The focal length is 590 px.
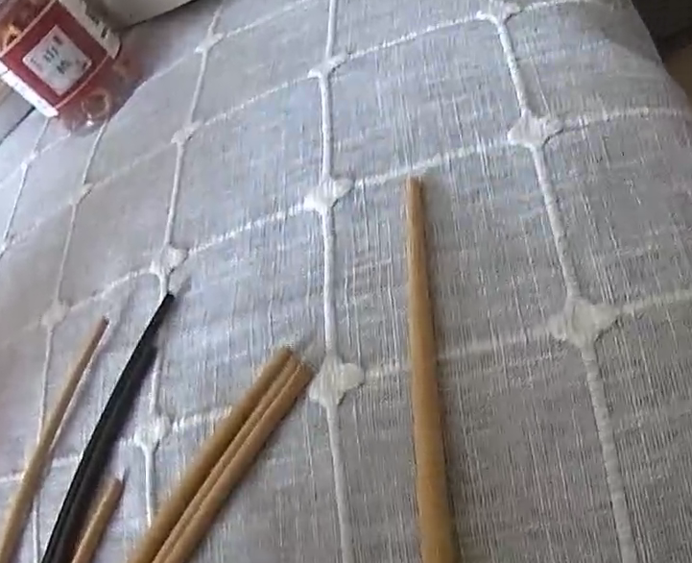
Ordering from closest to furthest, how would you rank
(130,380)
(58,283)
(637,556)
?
(637,556) < (130,380) < (58,283)

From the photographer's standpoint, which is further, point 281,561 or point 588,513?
point 281,561

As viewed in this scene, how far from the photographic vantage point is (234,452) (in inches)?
6.61

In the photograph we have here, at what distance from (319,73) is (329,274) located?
10.2 cm

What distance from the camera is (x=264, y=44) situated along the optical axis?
27.5cm

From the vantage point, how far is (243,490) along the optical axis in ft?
0.539

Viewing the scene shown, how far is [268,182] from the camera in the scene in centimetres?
22.1

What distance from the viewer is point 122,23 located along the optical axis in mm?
343

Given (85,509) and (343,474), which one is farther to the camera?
(85,509)

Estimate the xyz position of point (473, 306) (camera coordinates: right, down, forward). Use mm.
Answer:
(34, 7, 158)

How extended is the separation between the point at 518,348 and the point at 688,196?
0.067 meters

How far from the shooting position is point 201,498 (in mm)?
166

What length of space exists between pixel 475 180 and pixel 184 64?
0.657 ft

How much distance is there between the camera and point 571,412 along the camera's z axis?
131 millimetres

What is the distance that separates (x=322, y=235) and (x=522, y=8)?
120 millimetres

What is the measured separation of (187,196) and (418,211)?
0.107 m

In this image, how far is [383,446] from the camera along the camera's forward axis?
5.90 inches

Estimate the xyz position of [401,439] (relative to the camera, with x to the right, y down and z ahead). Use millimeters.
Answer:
(14, 41, 149)

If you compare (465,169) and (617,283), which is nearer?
(617,283)

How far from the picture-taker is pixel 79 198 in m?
0.287

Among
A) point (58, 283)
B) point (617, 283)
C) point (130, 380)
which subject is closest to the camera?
point (617, 283)

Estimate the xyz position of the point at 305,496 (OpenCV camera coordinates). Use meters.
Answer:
(-0.012, 0.057, 0.154)

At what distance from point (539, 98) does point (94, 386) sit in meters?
0.190
